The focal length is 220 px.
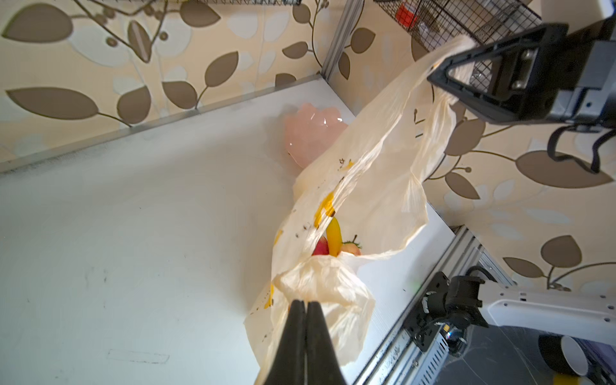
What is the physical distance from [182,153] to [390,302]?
0.619m

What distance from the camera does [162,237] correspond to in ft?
1.445

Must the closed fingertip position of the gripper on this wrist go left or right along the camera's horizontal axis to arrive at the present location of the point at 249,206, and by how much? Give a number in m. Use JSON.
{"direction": "left", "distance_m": 0.142}

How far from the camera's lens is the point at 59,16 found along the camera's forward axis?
0.336 meters

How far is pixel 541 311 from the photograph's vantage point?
0.347 meters

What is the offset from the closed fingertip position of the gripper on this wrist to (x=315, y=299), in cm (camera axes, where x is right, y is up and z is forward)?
(0.5, -0.8, 3.1)

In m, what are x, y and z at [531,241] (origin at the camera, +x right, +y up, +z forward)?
(0.628, -0.129, 0.601)

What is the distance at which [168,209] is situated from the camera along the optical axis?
18.39 inches

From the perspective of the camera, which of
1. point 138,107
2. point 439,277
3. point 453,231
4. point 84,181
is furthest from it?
point 453,231

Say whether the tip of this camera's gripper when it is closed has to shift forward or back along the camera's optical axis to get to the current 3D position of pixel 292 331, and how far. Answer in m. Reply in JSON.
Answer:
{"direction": "back", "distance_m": 0.020}

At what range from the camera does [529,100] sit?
6.74 inches

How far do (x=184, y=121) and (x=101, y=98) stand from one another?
162 mm

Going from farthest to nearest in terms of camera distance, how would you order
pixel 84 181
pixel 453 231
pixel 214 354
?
pixel 453 231 → pixel 84 181 → pixel 214 354

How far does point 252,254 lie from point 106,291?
10.13 inches

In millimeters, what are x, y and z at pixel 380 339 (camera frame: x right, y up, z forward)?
(164, -310, 483)

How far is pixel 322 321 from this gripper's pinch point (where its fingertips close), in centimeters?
1.8

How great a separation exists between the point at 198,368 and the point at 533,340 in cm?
86.2

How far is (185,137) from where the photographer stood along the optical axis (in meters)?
0.553

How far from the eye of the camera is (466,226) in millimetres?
718

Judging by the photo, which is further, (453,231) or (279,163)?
(453,231)

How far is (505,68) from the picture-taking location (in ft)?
0.604

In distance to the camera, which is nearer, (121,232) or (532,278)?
(121,232)

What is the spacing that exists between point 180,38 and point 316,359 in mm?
603

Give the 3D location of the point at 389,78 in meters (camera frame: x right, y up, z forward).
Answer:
(0.270, 0.354, 0.714)

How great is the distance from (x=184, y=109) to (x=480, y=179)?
0.873 meters

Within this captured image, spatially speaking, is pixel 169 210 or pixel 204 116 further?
pixel 204 116

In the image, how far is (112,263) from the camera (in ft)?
1.306
